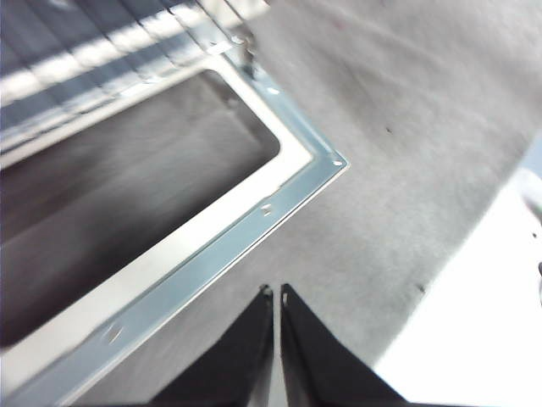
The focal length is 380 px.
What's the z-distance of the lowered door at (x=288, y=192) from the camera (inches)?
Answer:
Its depth is about 11.0 in.
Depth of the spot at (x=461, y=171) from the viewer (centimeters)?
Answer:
It's roughly 40.7 cm from the lens.
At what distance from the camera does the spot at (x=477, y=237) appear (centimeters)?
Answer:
38.0 cm.
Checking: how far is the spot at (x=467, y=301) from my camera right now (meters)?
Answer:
About 0.348 m.
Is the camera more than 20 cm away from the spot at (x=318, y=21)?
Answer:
Yes.
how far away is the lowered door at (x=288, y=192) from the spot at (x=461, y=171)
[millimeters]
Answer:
The distance is about 227 mm.
